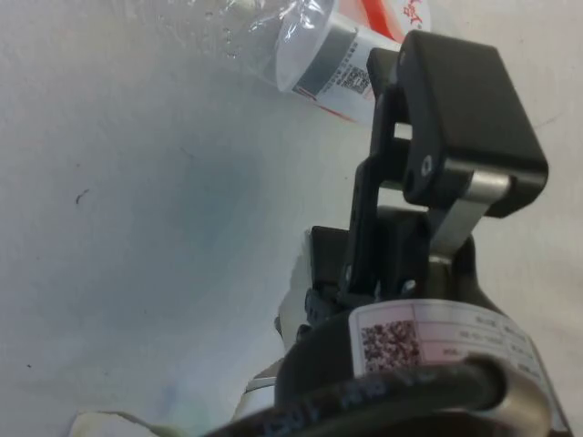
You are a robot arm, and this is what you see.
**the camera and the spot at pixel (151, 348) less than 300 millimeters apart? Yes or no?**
no

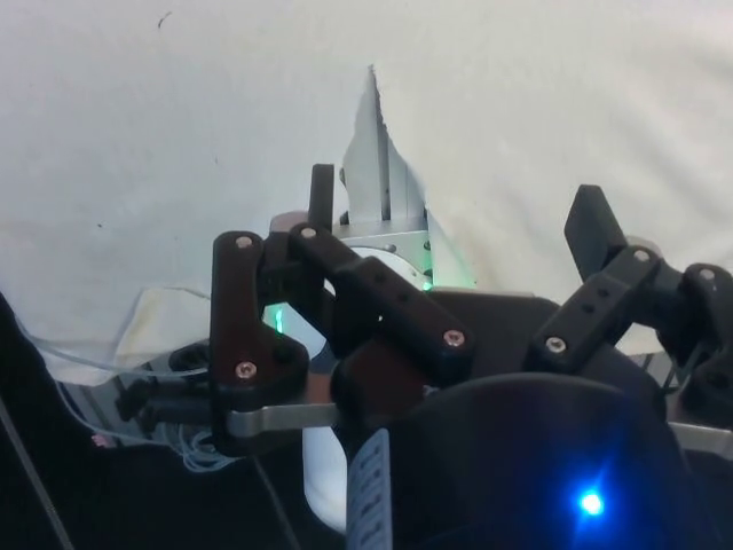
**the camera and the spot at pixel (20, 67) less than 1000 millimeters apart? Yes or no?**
yes

